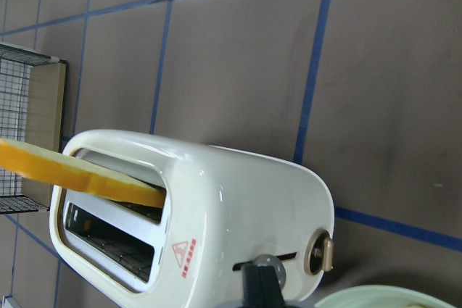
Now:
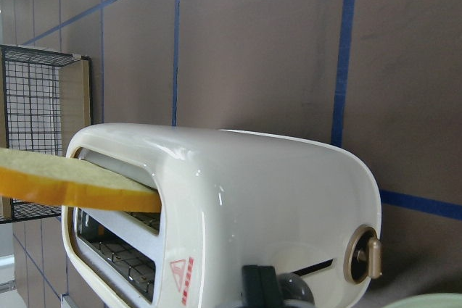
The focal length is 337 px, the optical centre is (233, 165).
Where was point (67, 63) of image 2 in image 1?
[41, 63]
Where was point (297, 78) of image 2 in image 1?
[269, 108]
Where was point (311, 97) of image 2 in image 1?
[280, 125]
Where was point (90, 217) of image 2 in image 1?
[80, 212]
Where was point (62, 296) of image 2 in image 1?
[4, 297]
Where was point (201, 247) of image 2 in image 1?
[201, 233]
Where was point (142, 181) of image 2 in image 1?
[146, 179]
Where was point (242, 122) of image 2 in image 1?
[218, 140]
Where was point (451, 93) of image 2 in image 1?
[386, 135]
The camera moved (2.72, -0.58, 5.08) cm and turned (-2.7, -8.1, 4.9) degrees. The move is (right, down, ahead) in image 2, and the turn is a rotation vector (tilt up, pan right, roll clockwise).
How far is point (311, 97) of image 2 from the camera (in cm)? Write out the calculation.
Same point in image 1: (280, 125)
Lens distortion: small
With the camera's turn undone = (280, 125) rotated by (2.7, 8.1, -4.9) degrees = (326, 101)
Shift in x = 326 - 311 = 15 px
Pixels from centre = 326 - 233 = 93 px
Depth = (focal length * move right - pixels from centre * move ahead) / shift = (337 * 2.72 - 93 * 5.08) / 15 = (916.64 - 472.44) / 15 = 444.2 / 15 = 29.6 cm
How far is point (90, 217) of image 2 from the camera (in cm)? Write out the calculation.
Same point in image 1: (80, 212)
Lens distortion: small
With the camera's turn undone = (80, 212) rotated by (2.7, 8.1, -4.9) degrees = (139, 204)
Shift in x = 139 - 90 = 49 px
Pixels from centre = 139 - 233 = -94 px
Depth = (focal length * move right - pixels from centre * move ahead) / shift = (337 * 2.72 - (-94) * 5.08) / 49 = (916.64 - (-477.52)) / 49 = 1394.16 / 49 = 28.5 cm
